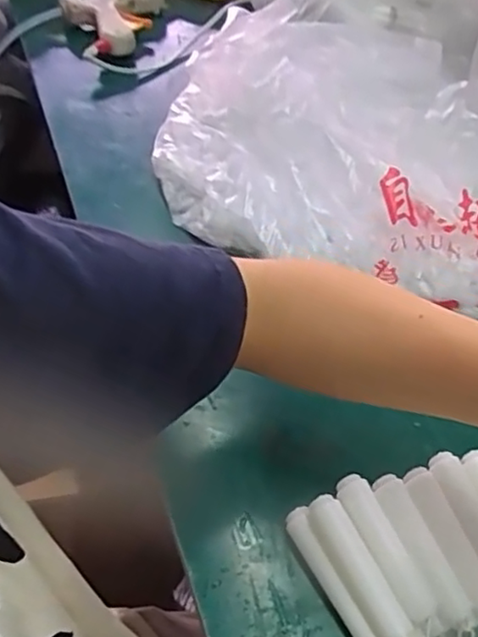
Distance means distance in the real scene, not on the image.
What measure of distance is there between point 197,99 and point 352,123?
158 mm

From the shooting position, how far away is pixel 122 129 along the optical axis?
0.68 meters

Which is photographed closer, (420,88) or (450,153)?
(450,153)

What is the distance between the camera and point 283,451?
40.2cm

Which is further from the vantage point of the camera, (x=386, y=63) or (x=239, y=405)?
(x=386, y=63)

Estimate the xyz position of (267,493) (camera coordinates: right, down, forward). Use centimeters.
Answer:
(1.8, 11.1, 37.8)

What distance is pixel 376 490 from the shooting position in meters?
0.34

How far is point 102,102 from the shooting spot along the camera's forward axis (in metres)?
0.71

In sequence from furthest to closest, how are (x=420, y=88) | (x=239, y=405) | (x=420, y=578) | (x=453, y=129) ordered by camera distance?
1. (x=420, y=88)
2. (x=453, y=129)
3. (x=239, y=405)
4. (x=420, y=578)

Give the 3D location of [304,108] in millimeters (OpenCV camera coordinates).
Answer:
(61, -174, 581)

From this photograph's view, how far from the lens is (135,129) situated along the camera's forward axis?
678mm

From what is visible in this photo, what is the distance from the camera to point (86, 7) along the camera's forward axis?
2.651 feet

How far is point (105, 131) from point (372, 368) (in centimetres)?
46.5

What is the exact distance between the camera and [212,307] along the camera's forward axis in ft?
1.05

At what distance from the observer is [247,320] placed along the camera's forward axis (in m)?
0.33

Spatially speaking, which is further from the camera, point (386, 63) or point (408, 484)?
point (386, 63)

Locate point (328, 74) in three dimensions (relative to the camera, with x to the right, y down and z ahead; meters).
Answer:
(0.083, -0.206, 0.596)

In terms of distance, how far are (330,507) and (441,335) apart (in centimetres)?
12.2

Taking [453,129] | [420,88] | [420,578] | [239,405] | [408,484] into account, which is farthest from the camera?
[420,88]

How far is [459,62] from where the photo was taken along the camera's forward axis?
0.58 meters

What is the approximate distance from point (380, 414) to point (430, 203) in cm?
19.5

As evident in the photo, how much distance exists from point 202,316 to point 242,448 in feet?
0.40

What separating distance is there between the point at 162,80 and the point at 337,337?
0.54 metres
